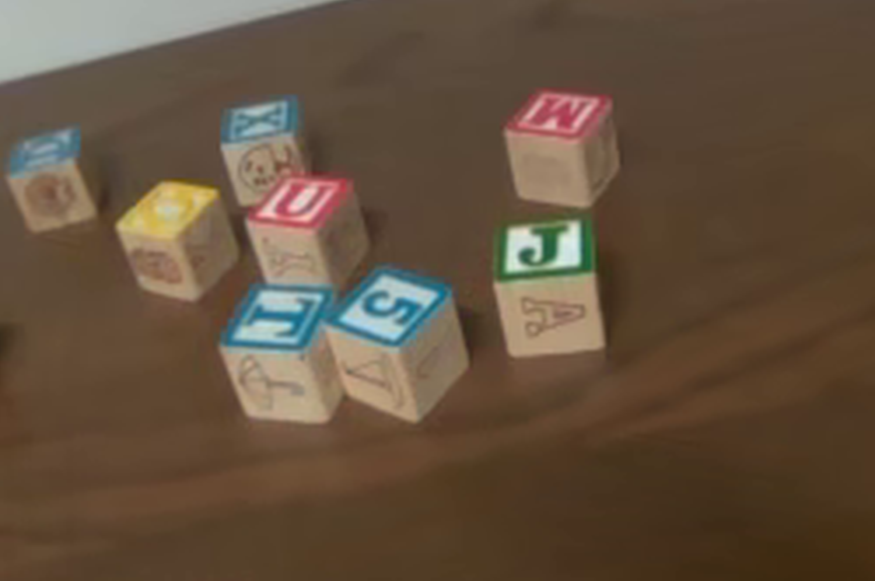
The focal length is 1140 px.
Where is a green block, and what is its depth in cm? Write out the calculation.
Location: (544, 250)
Opposite edges: (500, 254), (594, 244)
Size in pixels = sqrt((594 - 500)^2 + (254 - 244)^2) = 95 px
True size ≈ 2.9 cm
Depth = focal length * true size / size in pixels = 1140 * 2.9 / 95 = 34.8 cm
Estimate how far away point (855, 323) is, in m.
0.334
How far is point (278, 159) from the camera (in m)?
0.453
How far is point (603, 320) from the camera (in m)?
0.361
